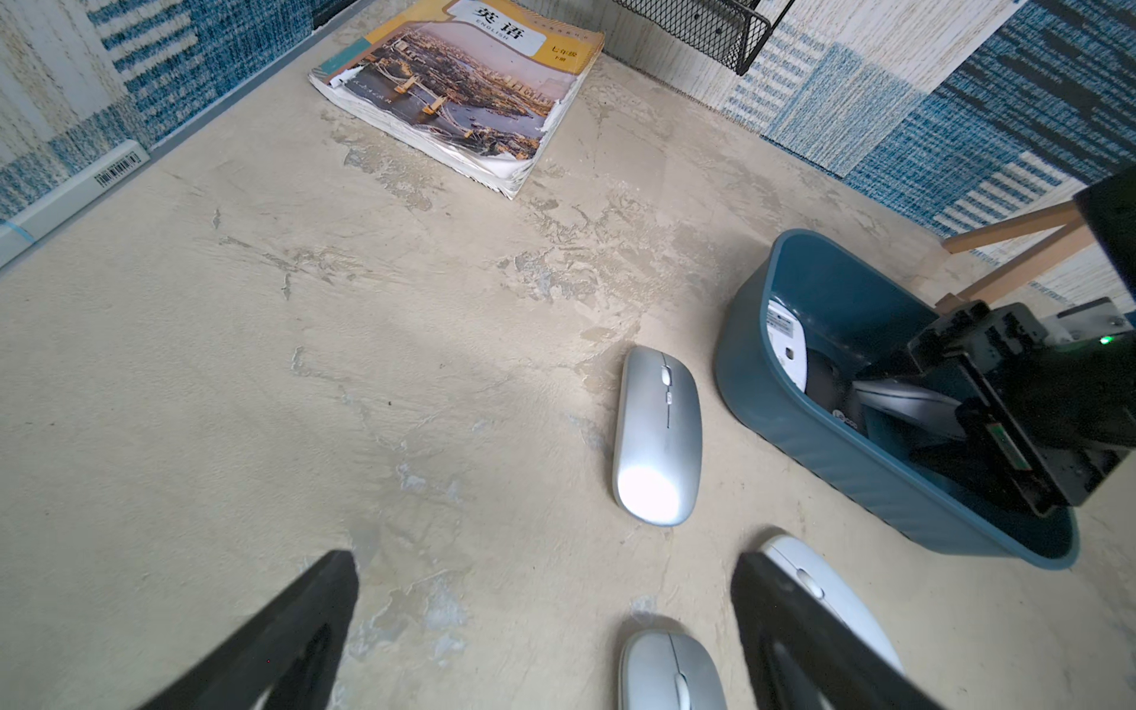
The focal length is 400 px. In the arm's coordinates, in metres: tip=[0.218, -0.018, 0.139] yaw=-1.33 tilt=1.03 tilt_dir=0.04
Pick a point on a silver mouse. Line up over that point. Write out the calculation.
Silver mouse: at (657, 436)
Going straight down, the gripper lands at: (471, 583)
Gap right in the picture ≈ 0.099 m
Gap up in the picture ≈ 0.071 m
Picture right, in the arm's axes = (cos(yaw), sin(yaw)) = (cos(-1.33), sin(-1.33)) = (0.238, -0.971)
Picture up, in the arm's axes = (-sin(yaw), cos(yaw)) = (0.971, 0.238)
Move = gap right * picture right + gap up * picture up = 0.099 * (0.238, -0.971) + 0.071 * (0.971, 0.238) = (0.093, -0.079) m
New position = tip + move = (0.218, -0.018) + (0.093, -0.079) = (0.311, -0.097) m
Length of the move = sqrt(0.093^2 + (-0.079)^2) = 0.122 m
Already lined up (within 0.02 m)? 0.122 >= 0.02, so no
